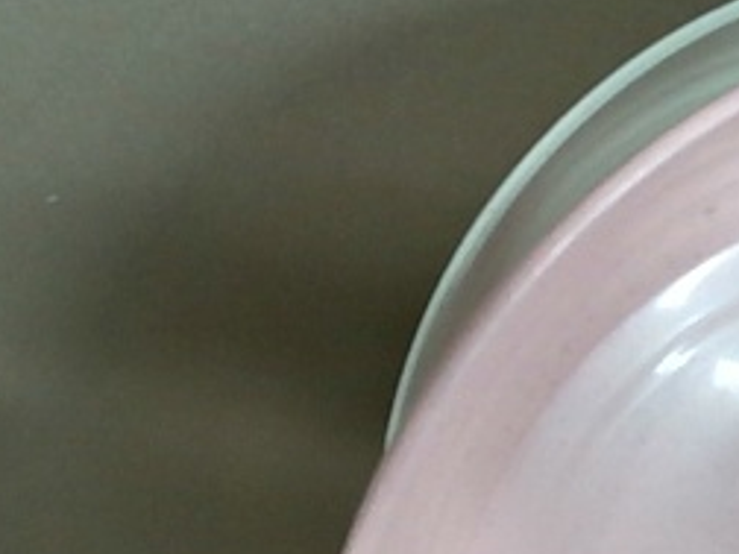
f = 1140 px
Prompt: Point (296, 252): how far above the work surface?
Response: about 0.0 cm

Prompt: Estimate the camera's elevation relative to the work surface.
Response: about 20.1 cm

